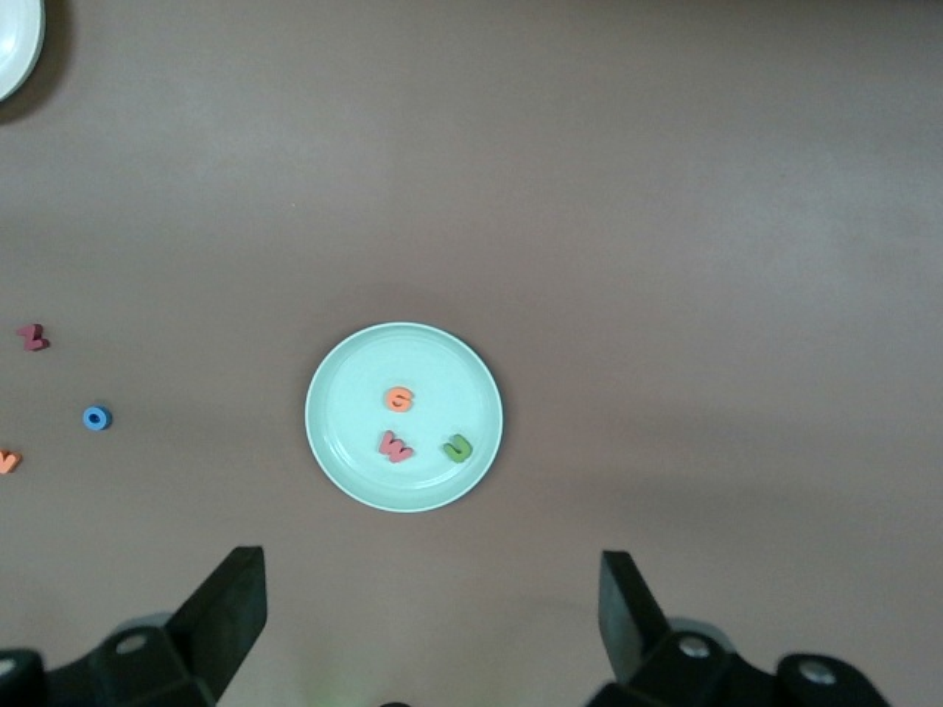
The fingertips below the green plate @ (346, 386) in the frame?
yes
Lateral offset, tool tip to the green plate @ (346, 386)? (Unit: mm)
117 to the left
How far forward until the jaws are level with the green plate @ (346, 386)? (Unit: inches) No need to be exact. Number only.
17
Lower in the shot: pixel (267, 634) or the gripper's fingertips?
pixel (267, 634)
